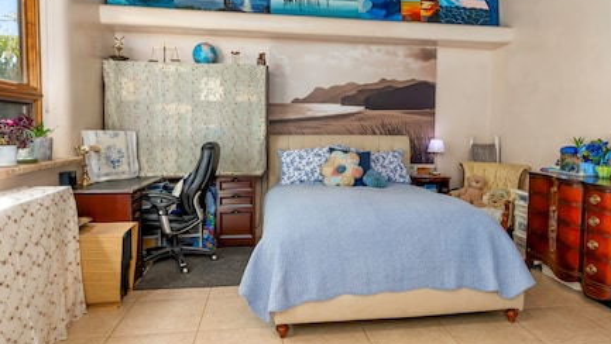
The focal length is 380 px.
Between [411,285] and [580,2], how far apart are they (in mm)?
3209

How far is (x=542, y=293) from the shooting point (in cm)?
305

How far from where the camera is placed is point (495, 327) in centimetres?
253

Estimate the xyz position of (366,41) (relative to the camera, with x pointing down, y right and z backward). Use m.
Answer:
(-1.61, 0.76, -4.60)

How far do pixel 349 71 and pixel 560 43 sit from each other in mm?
2297

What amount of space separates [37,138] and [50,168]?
0.37m

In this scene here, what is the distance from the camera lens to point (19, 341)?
203 centimetres

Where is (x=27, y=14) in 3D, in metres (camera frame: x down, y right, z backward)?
(-1.26, -2.21, -3.14)

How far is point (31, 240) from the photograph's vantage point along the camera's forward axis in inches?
85.4

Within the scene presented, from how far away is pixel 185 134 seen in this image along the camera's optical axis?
4.30 metres

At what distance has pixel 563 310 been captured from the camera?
2.75 metres

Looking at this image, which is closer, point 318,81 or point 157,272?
point 157,272

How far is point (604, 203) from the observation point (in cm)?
260

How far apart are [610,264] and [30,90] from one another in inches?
176

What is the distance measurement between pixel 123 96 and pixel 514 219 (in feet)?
14.3

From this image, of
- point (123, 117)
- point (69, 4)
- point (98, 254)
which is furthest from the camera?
point (123, 117)

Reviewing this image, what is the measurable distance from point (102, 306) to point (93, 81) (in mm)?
2257

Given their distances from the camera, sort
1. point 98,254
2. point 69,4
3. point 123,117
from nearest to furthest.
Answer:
point 98,254 < point 69,4 < point 123,117

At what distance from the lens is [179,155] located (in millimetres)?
4320

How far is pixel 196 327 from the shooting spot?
2.61m

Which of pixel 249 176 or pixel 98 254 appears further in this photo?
pixel 249 176

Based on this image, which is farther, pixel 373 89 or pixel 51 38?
pixel 373 89

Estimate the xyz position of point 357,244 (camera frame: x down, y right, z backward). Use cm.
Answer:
(45, 33, -241)
